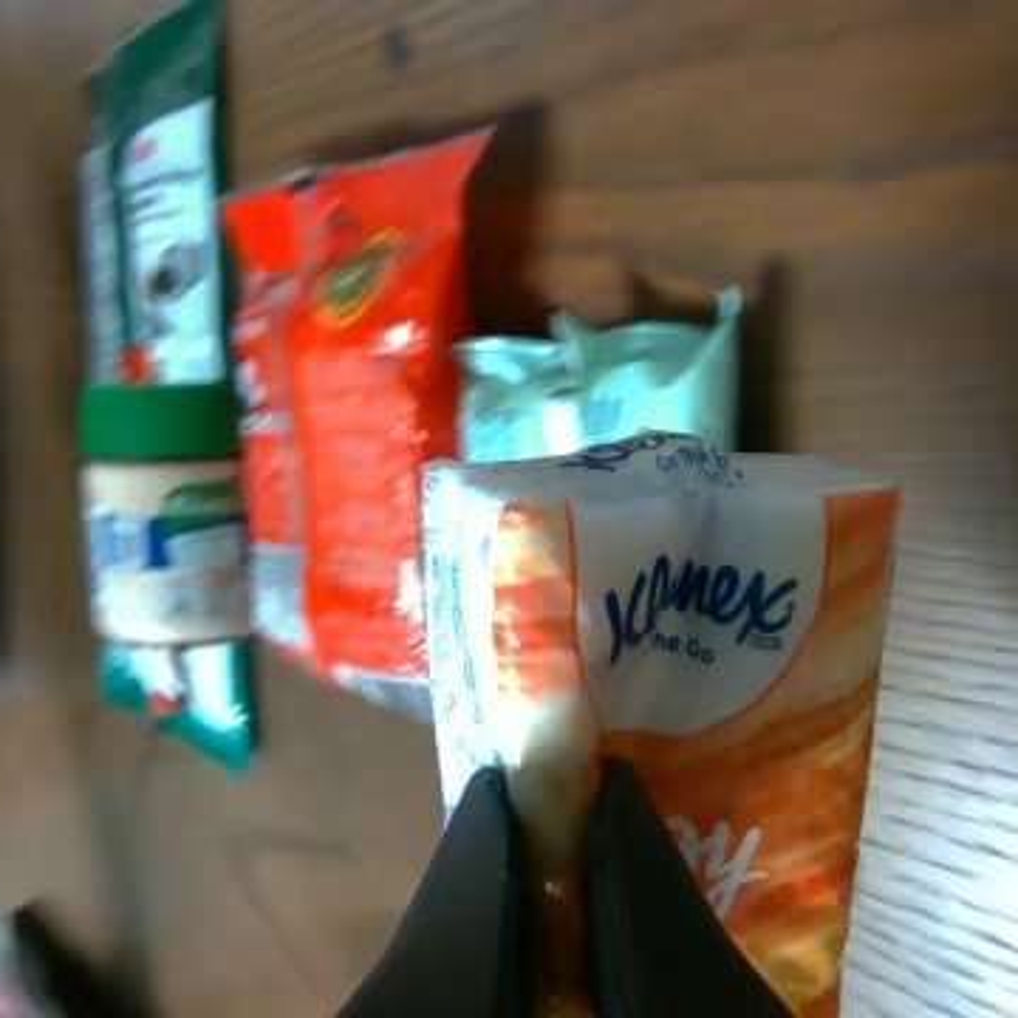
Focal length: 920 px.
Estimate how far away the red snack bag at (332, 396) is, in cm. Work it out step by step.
Actual size ≈ 14.0 cm
Opposite edges: (305, 662), (357, 164)
Size in the image = √((357 − 305)² + (662 − 164)²) = 501 px
Distance = focal length × actual size / size in the image = 920 × 14.0 / 501 = 25.7 cm
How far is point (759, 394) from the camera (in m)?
0.190
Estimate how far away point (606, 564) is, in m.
0.086
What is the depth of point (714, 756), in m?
0.096
